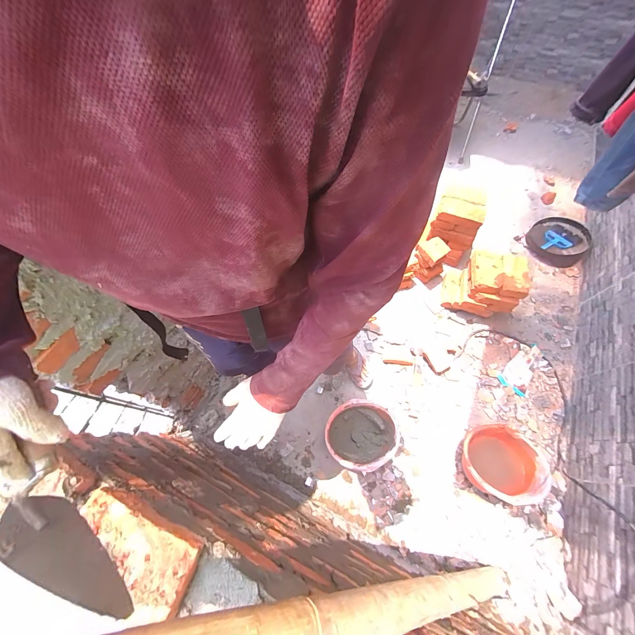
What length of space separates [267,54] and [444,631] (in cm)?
91.7

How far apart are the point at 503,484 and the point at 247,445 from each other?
84.9cm

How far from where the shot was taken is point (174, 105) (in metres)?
0.133

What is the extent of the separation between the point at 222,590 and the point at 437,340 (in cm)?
115.7

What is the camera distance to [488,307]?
3.876 ft

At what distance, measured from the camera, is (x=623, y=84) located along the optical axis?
0.525 m

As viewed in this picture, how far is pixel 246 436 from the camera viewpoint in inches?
18.78

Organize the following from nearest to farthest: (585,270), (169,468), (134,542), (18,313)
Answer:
(18,313), (134,542), (169,468), (585,270)

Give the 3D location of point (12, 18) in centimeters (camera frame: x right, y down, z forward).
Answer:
(-11.7, -11.5, 10.4)

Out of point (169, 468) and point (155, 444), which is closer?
point (169, 468)

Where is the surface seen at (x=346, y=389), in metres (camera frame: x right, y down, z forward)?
(0.125, 0.315, 1.181)

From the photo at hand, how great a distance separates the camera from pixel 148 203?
0.583 feet

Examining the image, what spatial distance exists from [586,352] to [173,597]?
1563mm

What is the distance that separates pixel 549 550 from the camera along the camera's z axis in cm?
86.0

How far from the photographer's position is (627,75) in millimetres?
522

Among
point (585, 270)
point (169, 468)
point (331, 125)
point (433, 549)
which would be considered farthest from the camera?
point (585, 270)

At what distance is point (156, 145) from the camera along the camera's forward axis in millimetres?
145

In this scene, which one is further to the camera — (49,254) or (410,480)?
(410,480)

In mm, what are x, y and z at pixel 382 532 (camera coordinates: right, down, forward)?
(225, 743, 937)

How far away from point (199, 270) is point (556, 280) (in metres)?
1.831

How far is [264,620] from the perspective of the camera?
24.3 cm

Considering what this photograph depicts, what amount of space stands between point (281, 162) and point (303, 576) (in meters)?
0.642

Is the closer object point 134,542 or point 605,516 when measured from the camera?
point 134,542
